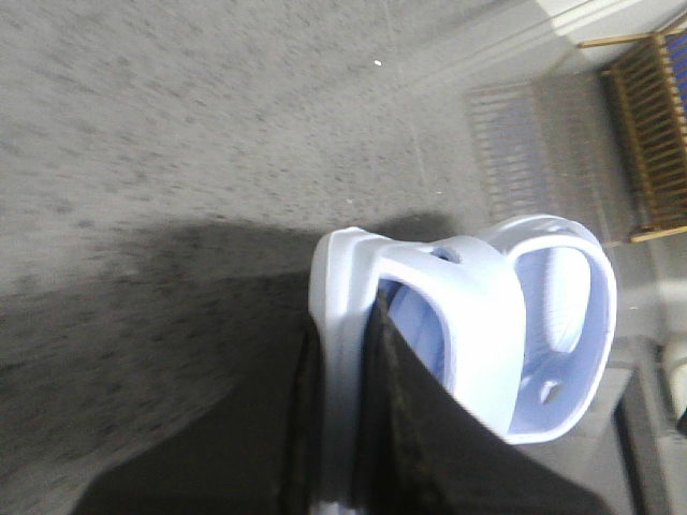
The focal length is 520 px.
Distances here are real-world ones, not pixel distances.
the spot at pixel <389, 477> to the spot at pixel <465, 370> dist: 81mm
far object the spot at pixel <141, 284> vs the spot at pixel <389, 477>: the spot at pixel <141, 284>
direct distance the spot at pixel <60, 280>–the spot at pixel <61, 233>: 15mm
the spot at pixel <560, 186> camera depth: 736mm
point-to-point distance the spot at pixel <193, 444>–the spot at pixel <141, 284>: 125mm
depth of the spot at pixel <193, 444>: 66mm
